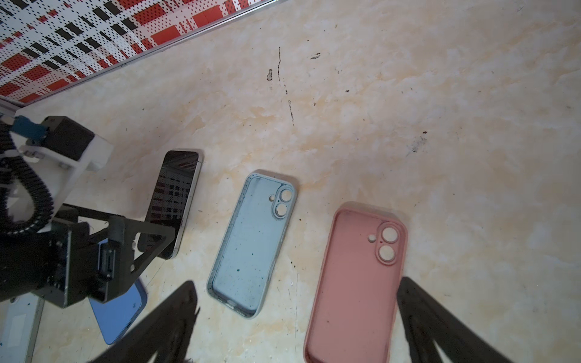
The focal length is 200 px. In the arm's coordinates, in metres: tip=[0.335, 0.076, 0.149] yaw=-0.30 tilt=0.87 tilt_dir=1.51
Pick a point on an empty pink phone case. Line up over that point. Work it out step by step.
Empty pink phone case: at (355, 283)
Where the gripper would land: (327, 276)
Error right in the picture ≈ 0.027 m
Error up in the picture ≈ -0.006 m
Picture right, in the arm's axes = (cos(yaw), sin(yaw)) = (cos(-0.30), sin(-0.30)) = (0.955, -0.296)
Picture up, in the arm's axes = (-sin(yaw), cos(yaw)) = (0.296, 0.955)
Move = error right * picture right + error up * picture up = 0.027 * (0.955, -0.296) + (-0.006) * (0.296, 0.955) = (0.024, -0.014) m
Goal = tip + move = (0.335, 0.076) + (0.024, -0.014) = (0.359, 0.062) m
Length of the move = sqrt(0.024^2 + (-0.014)^2) = 0.028 m
Lined up already (within 0.02 m)? 0.028 >= 0.02, so no
